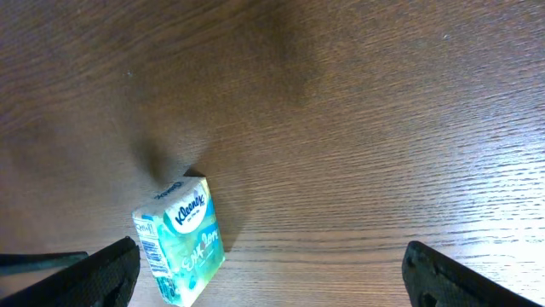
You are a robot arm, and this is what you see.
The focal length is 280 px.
[request] How far apart are the fingertips and the Kleenex tissue pack?
[reply] ~0.098 m
